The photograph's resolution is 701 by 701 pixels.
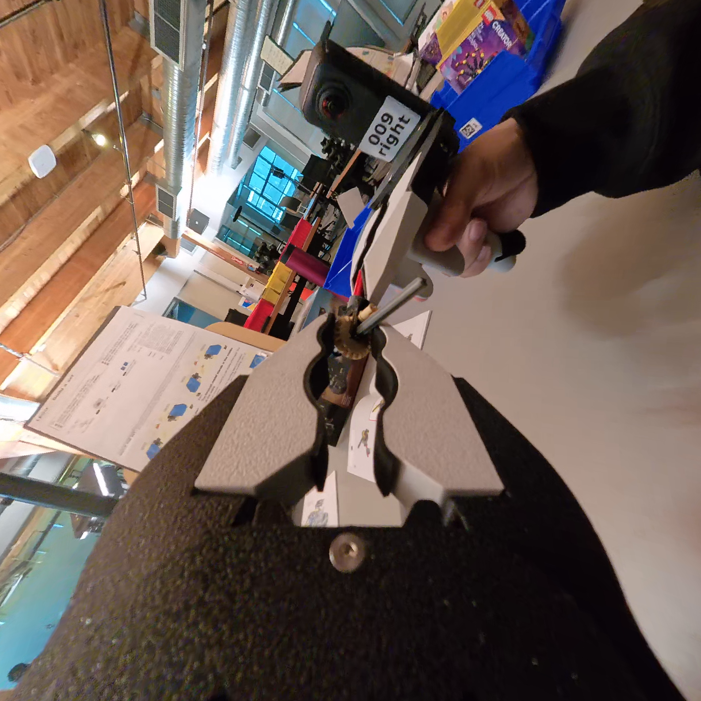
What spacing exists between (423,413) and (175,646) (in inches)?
2.57

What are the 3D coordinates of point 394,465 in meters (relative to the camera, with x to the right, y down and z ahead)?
(0.010, 0.027, 0.070)

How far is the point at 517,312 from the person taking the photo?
0.319m

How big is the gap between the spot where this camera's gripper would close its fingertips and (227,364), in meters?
0.513

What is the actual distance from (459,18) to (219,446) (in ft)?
2.684

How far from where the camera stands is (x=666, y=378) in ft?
0.631

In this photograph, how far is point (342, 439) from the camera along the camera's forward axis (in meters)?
0.513

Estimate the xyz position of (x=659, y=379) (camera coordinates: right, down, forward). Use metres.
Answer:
(0.205, 0.019, 0.196)

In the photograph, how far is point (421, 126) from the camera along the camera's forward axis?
0.672ft

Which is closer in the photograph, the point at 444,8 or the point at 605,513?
the point at 605,513

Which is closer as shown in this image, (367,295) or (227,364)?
(367,295)

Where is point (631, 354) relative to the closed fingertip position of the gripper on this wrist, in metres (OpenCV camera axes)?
(0.205, 0.017, 0.062)

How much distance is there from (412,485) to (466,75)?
0.854 m

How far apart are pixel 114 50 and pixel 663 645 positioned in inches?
211.17

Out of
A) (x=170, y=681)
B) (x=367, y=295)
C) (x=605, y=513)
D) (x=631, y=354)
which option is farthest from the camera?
(x=631, y=354)

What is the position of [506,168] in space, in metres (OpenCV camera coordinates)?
(0.105, -0.123, 0.199)

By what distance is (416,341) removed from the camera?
1.494 ft

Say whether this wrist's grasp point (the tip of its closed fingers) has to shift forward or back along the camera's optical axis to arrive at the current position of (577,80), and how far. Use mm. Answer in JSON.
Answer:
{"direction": "forward", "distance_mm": 44}

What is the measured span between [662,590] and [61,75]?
16.418 feet

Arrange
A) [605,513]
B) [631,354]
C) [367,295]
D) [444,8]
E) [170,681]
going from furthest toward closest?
[444,8]
[631,354]
[605,513]
[367,295]
[170,681]

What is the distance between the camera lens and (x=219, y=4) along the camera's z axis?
4.229 m

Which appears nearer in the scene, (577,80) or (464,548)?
(464,548)

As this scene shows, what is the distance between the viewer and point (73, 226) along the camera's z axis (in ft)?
12.358

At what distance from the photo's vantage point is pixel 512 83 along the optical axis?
54.6 centimetres

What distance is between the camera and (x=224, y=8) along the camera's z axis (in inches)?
174.94

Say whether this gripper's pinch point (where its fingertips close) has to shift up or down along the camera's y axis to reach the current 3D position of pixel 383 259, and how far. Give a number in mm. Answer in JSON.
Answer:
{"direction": "up", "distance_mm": 32}

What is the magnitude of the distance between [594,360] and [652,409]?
0.052 m
